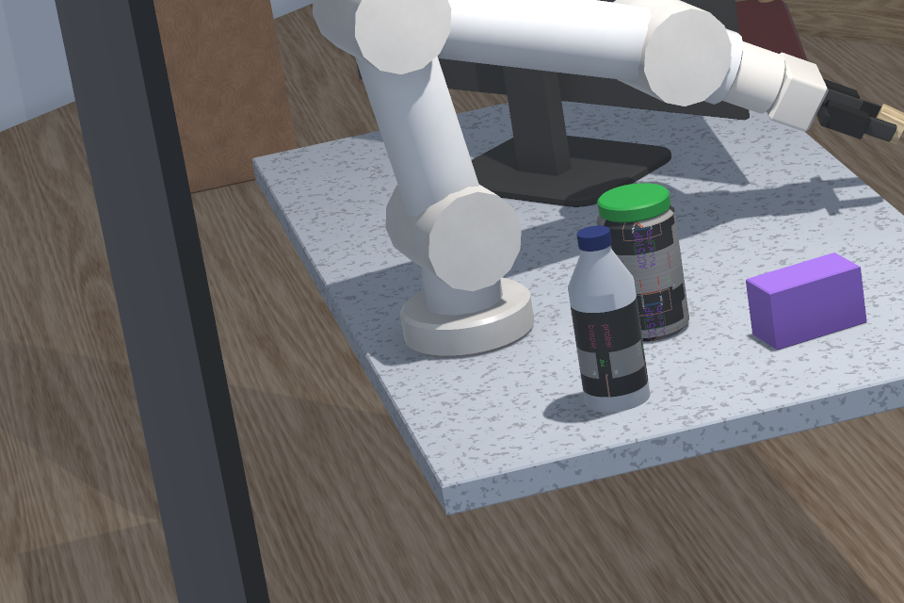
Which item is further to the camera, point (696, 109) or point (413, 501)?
point (413, 501)

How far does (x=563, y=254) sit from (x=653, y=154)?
26.7cm

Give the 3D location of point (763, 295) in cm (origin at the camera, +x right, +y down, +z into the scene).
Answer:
(28.9, -0.6, 294.2)

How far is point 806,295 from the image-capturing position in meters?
2.943

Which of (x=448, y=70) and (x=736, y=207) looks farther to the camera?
(x=448, y=70)

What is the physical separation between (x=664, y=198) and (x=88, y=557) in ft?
6.088

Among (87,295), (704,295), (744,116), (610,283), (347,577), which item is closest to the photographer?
(610,283)

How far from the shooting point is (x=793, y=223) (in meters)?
3.250

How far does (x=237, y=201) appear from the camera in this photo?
6014 mm

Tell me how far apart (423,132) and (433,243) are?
106 mm

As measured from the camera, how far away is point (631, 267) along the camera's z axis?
117.50 inches

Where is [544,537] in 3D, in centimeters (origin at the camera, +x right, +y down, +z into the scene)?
(13.0, 33.1, 444.8)

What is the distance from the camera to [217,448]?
106.77 inches

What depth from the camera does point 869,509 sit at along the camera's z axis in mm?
4374

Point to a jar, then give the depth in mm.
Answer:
[648, 253], 2978 mm

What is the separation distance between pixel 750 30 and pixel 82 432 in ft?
4.060

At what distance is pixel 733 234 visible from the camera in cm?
324.9

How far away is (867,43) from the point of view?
20.744 ft

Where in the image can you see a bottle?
(606, 326)
